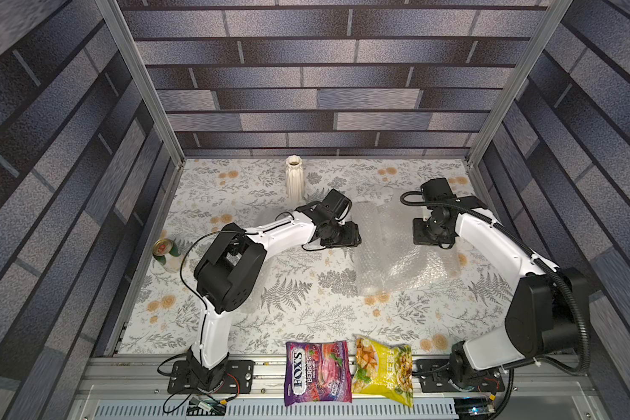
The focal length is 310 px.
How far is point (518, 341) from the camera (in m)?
0.474
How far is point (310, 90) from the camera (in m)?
1.051
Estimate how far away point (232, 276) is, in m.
0.515
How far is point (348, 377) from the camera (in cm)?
74.5
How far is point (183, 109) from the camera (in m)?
1.099
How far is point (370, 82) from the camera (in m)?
1.032
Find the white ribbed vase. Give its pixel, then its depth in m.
(294, 164), 0.980 m
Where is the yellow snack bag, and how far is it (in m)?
(380, 368), 0.733 m
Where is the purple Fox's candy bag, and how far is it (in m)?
(313, 371), 0.738 m
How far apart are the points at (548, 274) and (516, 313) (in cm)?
7.6
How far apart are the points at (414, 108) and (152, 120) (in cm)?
93.9
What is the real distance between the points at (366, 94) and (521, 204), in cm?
61.8
